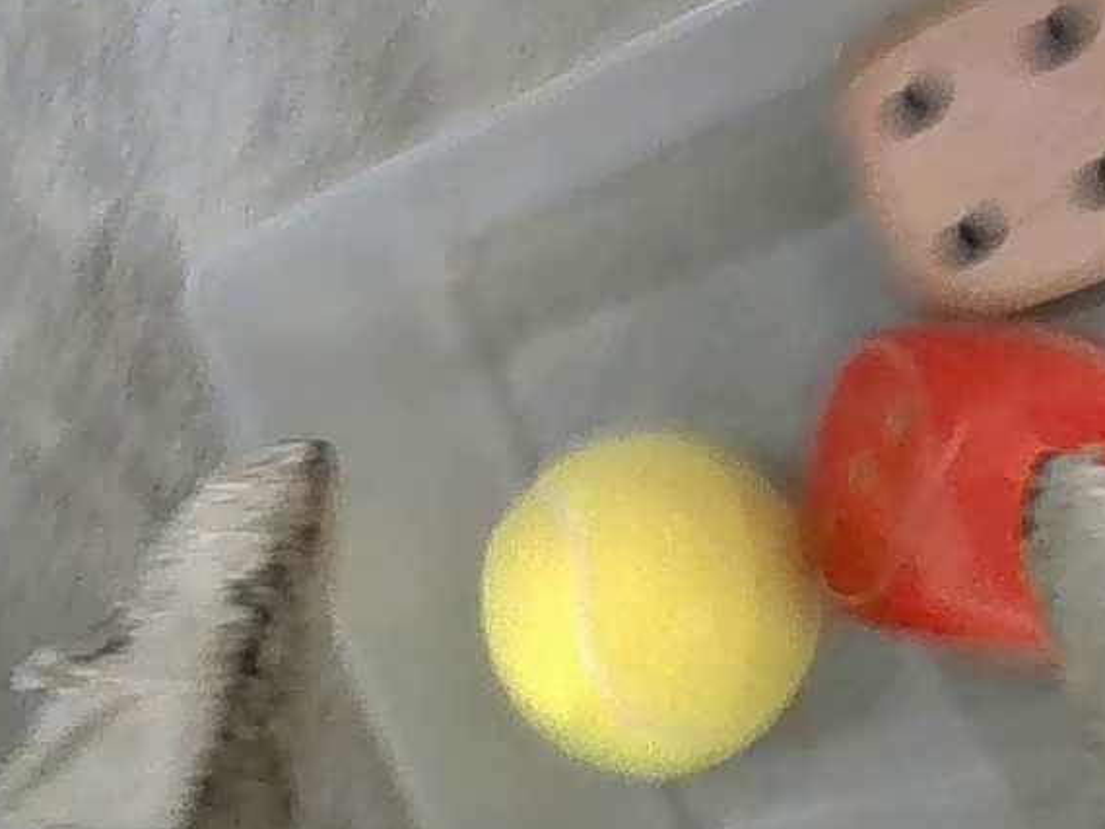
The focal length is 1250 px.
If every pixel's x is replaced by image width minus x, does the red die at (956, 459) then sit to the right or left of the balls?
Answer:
left
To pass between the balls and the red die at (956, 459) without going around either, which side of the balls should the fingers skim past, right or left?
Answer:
right
